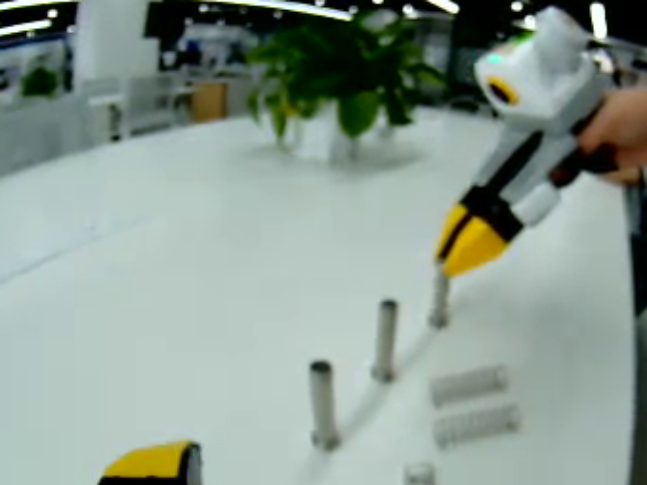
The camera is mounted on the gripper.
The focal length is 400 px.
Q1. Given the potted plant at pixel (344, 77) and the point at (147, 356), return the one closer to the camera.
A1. point at (147, 356)

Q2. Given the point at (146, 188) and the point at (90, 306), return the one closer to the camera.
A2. point at (90, 306)

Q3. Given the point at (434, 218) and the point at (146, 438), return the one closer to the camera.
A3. point at (146, 438)

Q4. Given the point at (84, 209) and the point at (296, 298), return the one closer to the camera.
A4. point at (296, 298)

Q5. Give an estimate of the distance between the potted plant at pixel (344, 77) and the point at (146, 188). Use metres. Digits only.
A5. 0.384

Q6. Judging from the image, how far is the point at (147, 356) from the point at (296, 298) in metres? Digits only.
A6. 0.137

